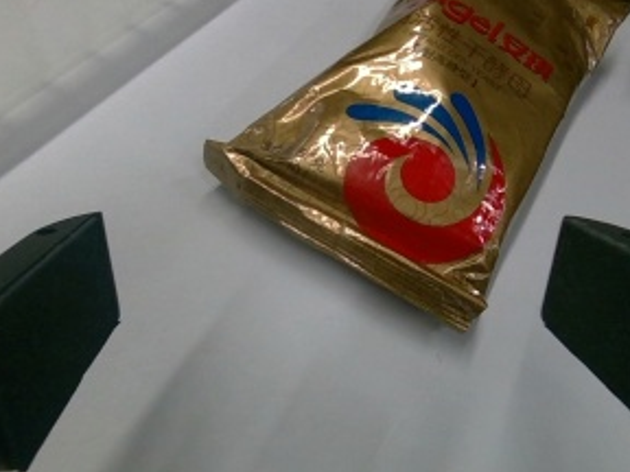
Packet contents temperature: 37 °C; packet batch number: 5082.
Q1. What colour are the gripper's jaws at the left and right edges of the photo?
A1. They are black, or a very dark greenish black.

Q2. Seen from the camera, which is farther off, the spot at pixel (397, 22) or the spot at pixel (530, 418)? Return JSON.
A2. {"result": "spot at pixel (397, 22)"}

Q3. which is deeper the spot at pixel (66, 337) or the packet @ (423, 147)
Return JSON.
A3. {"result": "packet @ (423, 147)"}

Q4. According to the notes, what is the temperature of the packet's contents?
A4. 37 °C

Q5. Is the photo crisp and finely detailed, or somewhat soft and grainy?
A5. It is somewhat soft and grainy.

Q6. How far away from the viewer does the spot at pixel (421, 38) sit? Use m. Return JSON.
A6. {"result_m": 0.164}

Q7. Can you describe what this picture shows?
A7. A shiny gold packet with a red and blue swirling logo lies on a pale surface, with two dark gripper jaws at the sides of the view.

Q8. Give me the depth of the spot at pixel (447, 221). Use m. Return JSON.
A8. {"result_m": 0.141}

